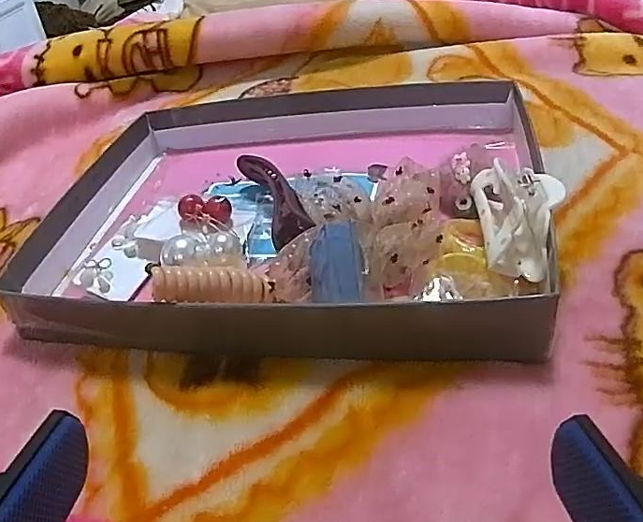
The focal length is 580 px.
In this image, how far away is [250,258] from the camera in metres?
0.33

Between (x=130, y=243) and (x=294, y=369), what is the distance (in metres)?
0.15

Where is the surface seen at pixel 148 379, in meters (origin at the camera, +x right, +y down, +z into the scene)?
(-0.087, 0.060, 0.277)

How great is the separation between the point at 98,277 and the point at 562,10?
50.2 centimetres

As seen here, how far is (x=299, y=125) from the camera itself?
438 millimetres

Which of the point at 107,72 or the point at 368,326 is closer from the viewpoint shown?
the point at 368,326

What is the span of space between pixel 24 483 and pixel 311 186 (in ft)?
0.87

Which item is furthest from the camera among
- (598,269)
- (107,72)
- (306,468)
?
(107,72)

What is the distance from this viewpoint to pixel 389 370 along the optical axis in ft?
0.83

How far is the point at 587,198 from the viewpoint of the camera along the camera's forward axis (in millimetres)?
323

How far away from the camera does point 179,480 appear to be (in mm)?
226

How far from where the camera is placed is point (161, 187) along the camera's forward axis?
1.407 ft

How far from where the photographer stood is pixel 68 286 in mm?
349

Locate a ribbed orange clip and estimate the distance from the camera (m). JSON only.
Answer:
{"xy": [208, 287], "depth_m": 0.268}

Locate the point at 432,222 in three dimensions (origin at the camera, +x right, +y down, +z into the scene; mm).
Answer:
(52, -18, 265)

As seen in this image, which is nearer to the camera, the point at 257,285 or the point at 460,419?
the point at 460,419

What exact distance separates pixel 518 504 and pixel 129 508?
15.7 cm

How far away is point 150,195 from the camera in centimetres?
42.1
